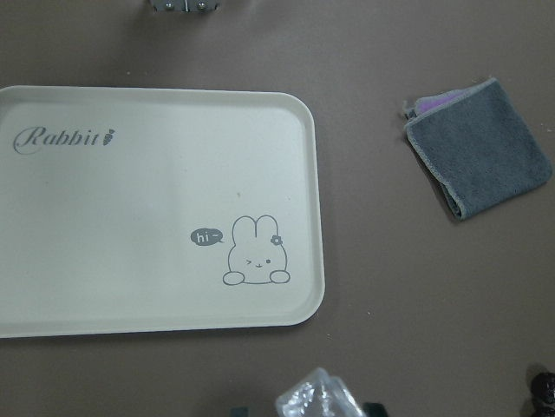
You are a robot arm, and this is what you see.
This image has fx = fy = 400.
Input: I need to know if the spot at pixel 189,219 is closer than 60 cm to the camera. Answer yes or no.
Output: Yes
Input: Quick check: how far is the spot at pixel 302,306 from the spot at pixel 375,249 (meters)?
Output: Around 0.088 m.
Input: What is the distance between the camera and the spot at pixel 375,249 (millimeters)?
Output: 381 mm or so.
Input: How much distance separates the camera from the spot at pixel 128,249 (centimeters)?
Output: About 35.2 cm.
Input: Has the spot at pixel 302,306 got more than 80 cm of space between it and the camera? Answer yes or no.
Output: No
